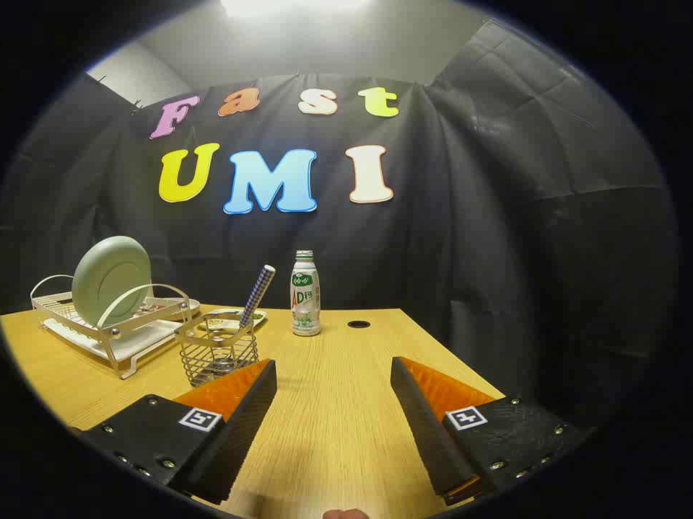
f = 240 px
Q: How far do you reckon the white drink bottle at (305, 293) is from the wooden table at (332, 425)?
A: 310 mm
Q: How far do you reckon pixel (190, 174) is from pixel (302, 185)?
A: 480 mm
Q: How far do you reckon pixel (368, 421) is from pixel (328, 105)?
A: 1167 mm
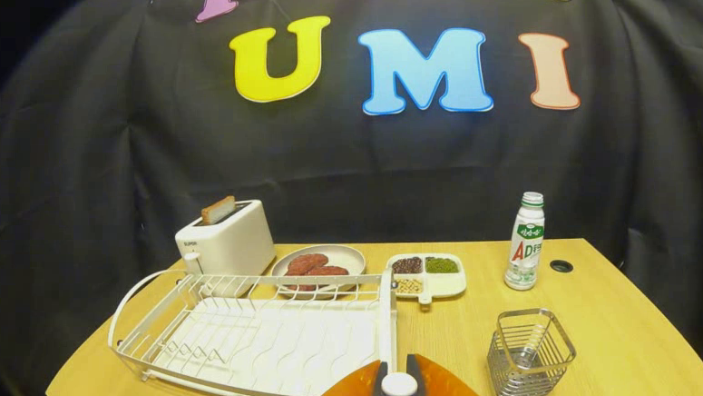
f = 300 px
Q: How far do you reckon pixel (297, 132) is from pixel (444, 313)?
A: 620 mm
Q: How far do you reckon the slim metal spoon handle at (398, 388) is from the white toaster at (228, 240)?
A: 492 mm
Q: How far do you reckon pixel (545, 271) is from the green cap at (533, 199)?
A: 219 mm
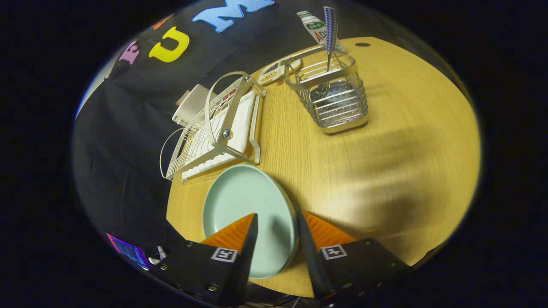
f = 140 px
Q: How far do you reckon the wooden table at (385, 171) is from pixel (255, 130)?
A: 238 mm
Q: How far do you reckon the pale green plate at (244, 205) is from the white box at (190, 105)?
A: 497 mm
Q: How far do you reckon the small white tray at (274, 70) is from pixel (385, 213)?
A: 486 mm
